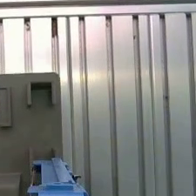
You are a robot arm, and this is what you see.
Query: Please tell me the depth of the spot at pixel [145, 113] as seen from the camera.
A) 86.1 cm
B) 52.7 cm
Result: B)
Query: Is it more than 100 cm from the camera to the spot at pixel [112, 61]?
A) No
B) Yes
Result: A)
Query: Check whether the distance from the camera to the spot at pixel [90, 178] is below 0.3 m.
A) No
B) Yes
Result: A)
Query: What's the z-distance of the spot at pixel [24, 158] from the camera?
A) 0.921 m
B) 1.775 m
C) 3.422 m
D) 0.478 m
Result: D)
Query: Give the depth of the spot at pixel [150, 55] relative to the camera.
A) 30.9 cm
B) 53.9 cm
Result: B)
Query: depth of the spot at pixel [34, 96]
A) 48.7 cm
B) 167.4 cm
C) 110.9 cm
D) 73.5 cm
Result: A)
